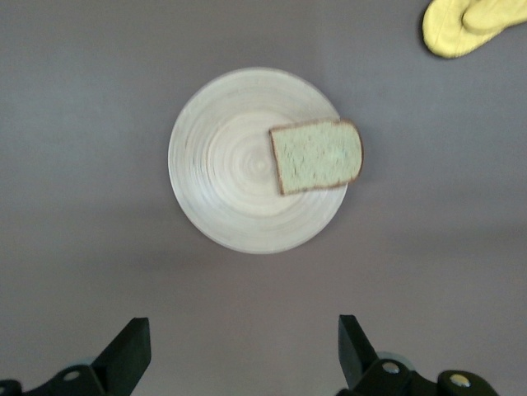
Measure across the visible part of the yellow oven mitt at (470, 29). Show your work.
True span ≈ 12.7 cm
Edges: (422, 29), (505, 29)
Apparent span = 505 - 422 = 83 px
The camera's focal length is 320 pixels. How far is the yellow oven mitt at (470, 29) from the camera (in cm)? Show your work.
Distance from the camera = focal length * true span / apparent span = 320 * 12.7 / 83 = 49.0 cm
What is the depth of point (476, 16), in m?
0.49
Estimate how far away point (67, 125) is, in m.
0.56
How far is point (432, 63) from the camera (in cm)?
52.5
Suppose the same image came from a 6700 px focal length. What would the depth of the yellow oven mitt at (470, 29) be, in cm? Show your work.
Distance from the camera = focal length * true span / apparent span = 6700 * 12.7 / 83 = 1025.2 cm
